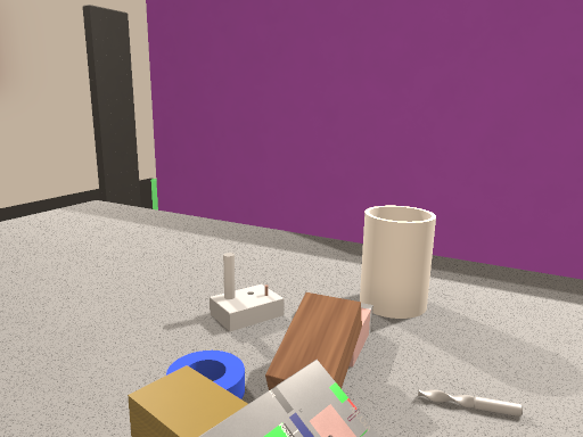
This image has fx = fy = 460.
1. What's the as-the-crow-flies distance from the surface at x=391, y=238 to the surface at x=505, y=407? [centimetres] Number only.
19.0
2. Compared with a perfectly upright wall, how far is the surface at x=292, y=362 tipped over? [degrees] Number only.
69
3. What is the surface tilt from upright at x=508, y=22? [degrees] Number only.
0
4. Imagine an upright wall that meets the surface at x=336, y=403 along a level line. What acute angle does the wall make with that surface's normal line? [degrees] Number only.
32
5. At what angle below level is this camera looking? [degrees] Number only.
15
